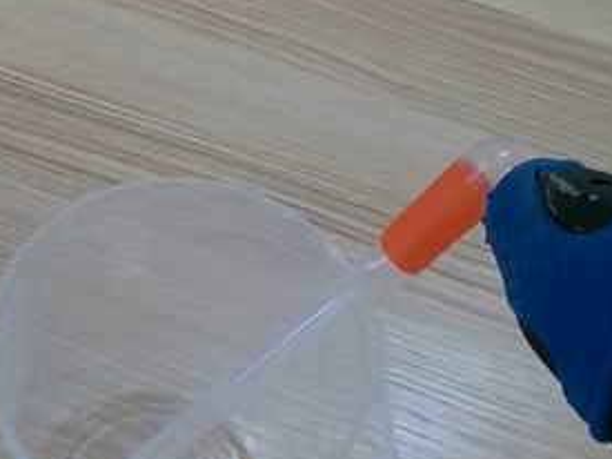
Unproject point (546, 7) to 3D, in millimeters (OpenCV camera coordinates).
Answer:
(110, -102, 402)

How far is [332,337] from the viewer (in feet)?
0.598

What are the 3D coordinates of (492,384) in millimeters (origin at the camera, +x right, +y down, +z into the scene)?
(59, 49, 285)

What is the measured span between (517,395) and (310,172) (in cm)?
10.3

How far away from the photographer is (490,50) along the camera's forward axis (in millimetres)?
377

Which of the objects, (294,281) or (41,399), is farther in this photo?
(41,399)

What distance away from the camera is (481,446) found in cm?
27.2

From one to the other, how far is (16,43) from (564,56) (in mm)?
232

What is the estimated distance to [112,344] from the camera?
0.863 ft

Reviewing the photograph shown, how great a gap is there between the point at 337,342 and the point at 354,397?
0.012 m

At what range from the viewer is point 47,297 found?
0.597 ft

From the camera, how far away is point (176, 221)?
7.25 inches

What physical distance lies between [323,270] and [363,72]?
0.180 meters

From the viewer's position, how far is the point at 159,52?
335 mm

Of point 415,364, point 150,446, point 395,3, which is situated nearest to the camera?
point 150,446

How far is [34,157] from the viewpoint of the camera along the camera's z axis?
0.964 ft

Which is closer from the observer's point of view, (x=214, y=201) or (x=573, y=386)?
(x=573, y=386)

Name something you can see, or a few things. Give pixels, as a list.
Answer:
- orange bulb (432, 219)
